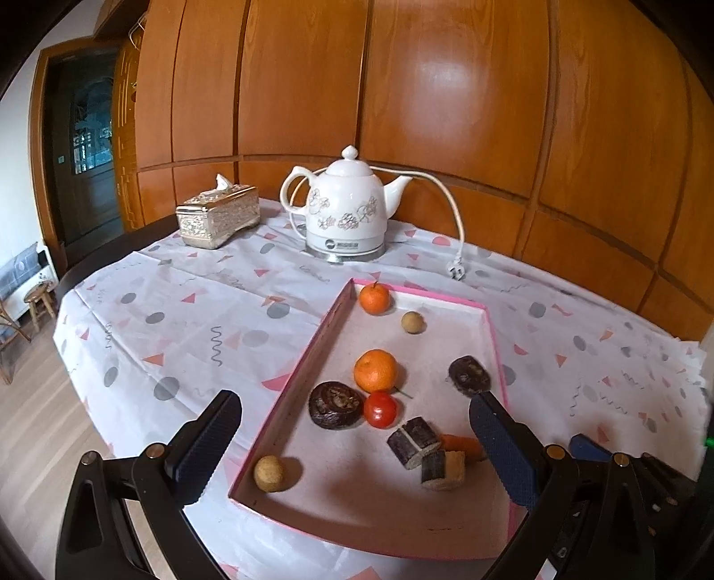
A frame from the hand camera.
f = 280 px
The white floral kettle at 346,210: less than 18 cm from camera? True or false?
false

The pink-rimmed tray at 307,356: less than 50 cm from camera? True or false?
true

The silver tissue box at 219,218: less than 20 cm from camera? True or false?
false

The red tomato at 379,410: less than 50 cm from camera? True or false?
true

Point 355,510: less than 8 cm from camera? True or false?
false

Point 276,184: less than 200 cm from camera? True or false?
true

